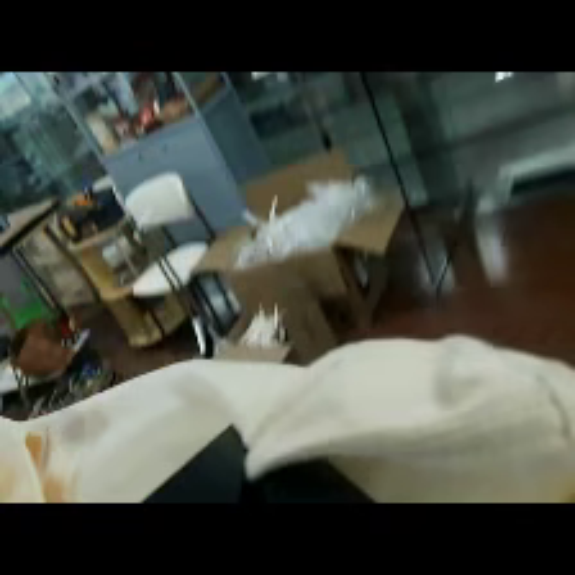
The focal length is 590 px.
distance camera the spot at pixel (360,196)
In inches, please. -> 109.9
